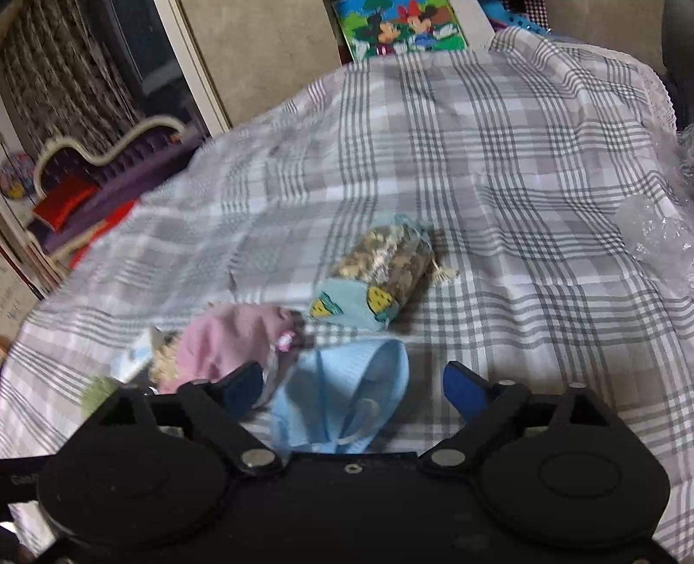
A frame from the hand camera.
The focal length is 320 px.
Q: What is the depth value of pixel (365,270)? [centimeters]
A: The depth of pixel (365,270) is 23 centimeters.
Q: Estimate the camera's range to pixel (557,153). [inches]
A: Relative to the camera, pixel (557,153) sits at a depth of 13 inches.
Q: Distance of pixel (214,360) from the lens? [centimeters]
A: The distance from the camera to pixel (214,360) is 20 centimeters.
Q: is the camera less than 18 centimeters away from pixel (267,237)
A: Nope.
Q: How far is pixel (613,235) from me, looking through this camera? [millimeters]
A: The camera is separated from pixel (613,235) by 258 millimeters.
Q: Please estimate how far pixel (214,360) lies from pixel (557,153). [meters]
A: The vector from pixel (214,360) to pixel (557,153) has a length of 0.44 meters.
